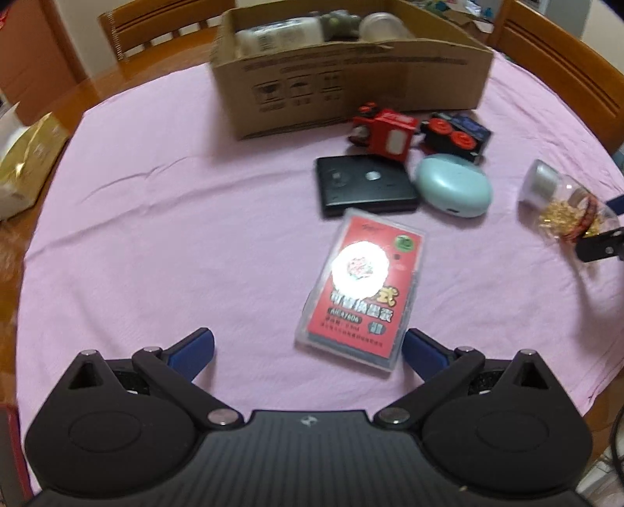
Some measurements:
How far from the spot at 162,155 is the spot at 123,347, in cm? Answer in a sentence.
Measured point to point, the spot at 123,347 and the spot at 162,155 are 17.4 centimetres apart.
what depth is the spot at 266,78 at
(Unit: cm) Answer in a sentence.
The camera sees the spot at 266,78 at a depth of 18.3 centimetres.
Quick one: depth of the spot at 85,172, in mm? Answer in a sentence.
The distance from the camera to the spot at 85,172 is 240 millimetres.
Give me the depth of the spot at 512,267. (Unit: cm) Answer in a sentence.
Measured from the camera, the spot at 512,267 is 16.4 centimetres away.
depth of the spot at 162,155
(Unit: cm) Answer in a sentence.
The range from the camera to the spot at 162,155 is 23.3 centimetres.
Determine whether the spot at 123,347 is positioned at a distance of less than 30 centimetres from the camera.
yes
